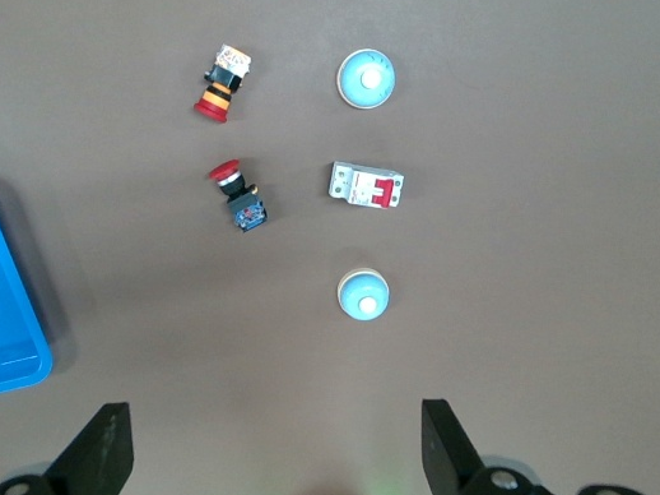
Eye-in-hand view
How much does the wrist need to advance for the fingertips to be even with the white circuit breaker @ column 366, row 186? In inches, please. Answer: 14.7 in
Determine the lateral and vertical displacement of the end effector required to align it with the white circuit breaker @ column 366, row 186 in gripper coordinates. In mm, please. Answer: right 76 mm, then up 63 mm
